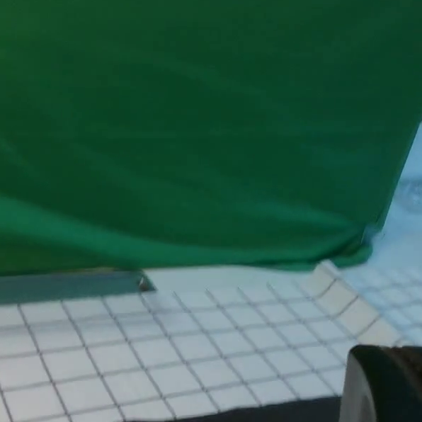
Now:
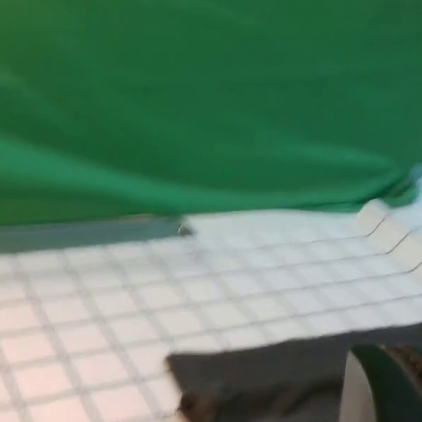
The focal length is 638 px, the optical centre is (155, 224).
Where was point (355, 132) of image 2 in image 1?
[313, 195]
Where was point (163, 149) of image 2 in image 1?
[127, 207]
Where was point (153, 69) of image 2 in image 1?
[120, 134]
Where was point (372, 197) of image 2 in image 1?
[326, 255]
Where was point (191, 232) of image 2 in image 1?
[149, 288]
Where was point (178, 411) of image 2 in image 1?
out of view
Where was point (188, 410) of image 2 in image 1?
out of view
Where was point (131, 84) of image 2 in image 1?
[98, 147]
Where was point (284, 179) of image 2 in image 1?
[244, 237]
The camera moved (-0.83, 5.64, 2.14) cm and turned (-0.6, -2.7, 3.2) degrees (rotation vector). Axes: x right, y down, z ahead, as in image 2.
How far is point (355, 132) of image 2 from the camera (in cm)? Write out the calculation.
Match in image 1: (313, 195)
Lens distortion: small
With the camera's turn undone = (313, 195) rotated by (0.6, 2.7, -3.2) degrees = (343, 178)
Shift in y = 178 - 132 = 46 px
Pixels from centre = 178 - 224 = -46 px
Depth = (focal length · move down - pixels from centre · move ahead) / shift = (638 · 5.64 - (-46) · 2.14) / 46 = (3598.32 - (-98.44)) / 46 = 3696.76 / 46 = 80.4 cm
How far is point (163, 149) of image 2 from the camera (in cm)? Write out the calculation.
Match in image 1: (127, 207)
Lens distortion: small
With the camera's turn undone = (127, 207) rotated by (0.6, 2.7, -3.2) degrees = (156, 201)
Shift in y = 201 - 149 = 52 px
Pixels from centre = 201 - 224 = -23 px
Depth = (focal length · move down - pixels from centre · move ahead) / shift = (638 · 5.64 - (-23) · 2.14) / 52 = (3598.32 - (-49.22)) / 52 = 3647.54 / 52 = 70.1 cm
